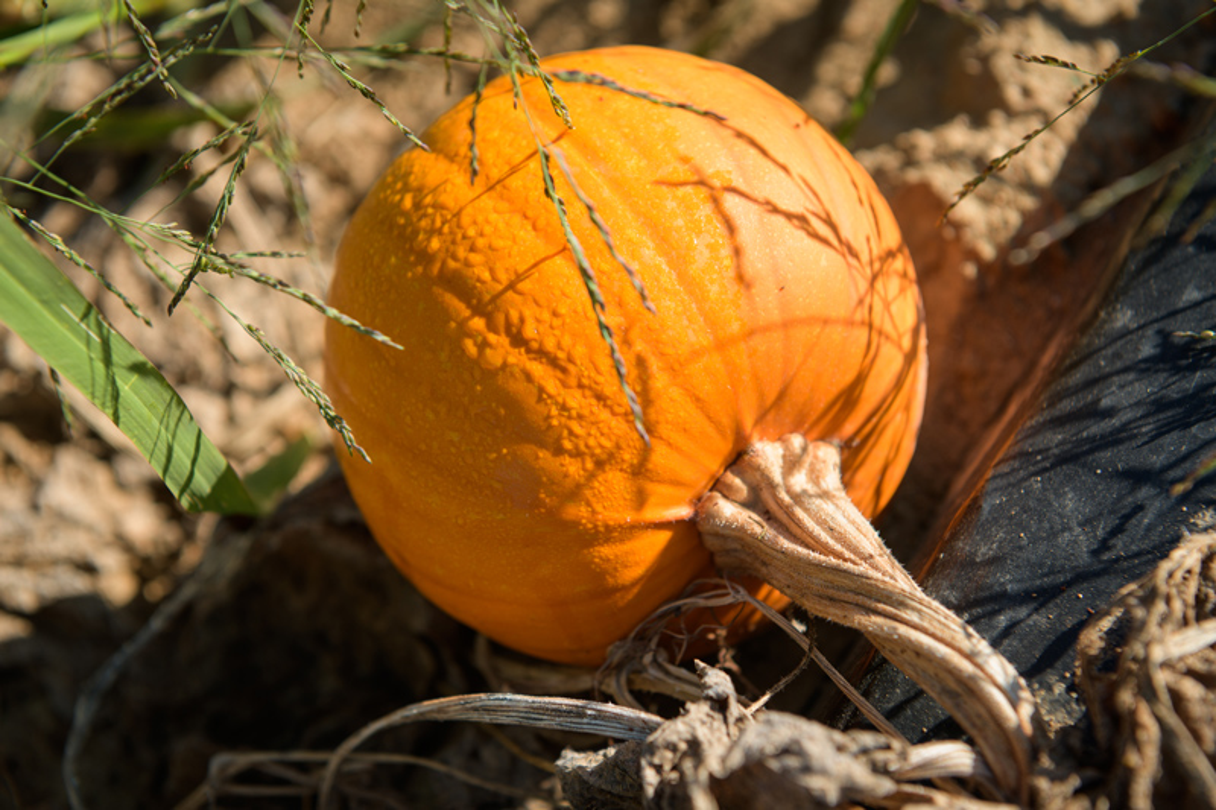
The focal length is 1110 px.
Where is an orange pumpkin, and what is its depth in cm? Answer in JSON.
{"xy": [544, 371], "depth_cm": 27.5}
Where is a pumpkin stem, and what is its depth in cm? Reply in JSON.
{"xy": [865, 590], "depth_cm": 27.8}
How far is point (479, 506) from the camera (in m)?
0.290
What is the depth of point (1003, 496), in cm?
30.9
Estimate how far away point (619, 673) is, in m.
0.317
